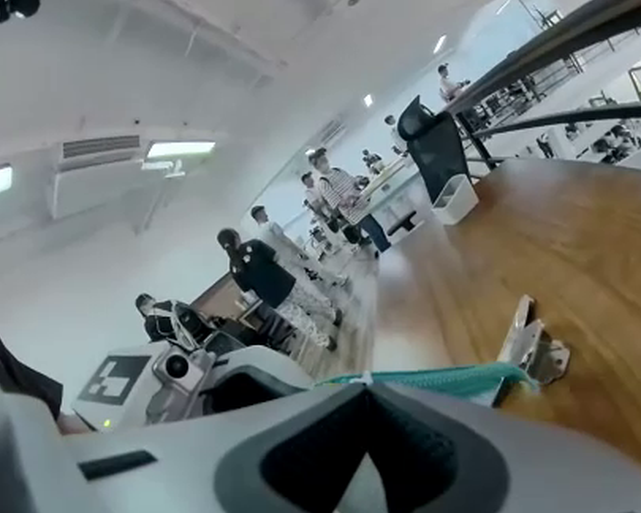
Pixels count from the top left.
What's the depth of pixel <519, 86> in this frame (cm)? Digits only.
281.1

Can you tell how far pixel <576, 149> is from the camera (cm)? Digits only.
232.6

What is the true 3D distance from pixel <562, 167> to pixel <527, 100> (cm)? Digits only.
471.0

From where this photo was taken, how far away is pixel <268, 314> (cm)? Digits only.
342.1

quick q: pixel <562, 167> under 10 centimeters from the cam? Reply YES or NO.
NO.

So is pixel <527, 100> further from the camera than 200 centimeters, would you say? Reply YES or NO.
YES.

